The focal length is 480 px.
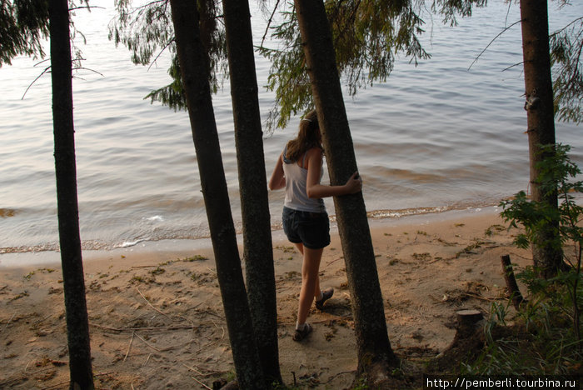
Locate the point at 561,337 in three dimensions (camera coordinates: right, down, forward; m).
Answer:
(1.88, 0.99, 3.37)

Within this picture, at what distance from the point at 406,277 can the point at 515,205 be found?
307 centimetres

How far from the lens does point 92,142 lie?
1546cm

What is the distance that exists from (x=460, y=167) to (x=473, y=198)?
2031 mm

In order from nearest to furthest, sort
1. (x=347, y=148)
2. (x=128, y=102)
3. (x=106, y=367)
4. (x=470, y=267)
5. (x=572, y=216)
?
1. (x=572, y=216)
2. (x=347, y=148)
3. (x=106, y=367)
4. (x=470, y=267)
5. (x=128, y=102)

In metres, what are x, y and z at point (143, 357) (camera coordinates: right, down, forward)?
(-1.41, 1.55, 4.62)

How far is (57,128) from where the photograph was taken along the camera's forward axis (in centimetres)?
355

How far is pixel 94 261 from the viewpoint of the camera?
7793 millimetres

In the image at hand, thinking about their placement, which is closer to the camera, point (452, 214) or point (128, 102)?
point (452, 214)

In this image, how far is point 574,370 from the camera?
10.0 feet

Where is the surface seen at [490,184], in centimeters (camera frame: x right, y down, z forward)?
(460, -24, 1124)

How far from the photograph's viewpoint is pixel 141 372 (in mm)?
4367

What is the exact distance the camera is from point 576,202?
377 inches

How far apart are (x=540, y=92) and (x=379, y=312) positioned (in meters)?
2.84

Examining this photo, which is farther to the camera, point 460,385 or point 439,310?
point 439,310

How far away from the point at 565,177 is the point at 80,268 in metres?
3.58

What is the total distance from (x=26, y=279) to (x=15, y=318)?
1.48 metres

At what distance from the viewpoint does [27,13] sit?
437 cm

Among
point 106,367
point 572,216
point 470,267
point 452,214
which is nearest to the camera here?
point 572,216

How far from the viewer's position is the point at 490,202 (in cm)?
1021

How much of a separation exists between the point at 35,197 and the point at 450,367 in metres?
10.4

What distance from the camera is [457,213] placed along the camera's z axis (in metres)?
9.46

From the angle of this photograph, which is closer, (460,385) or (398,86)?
(460,385)
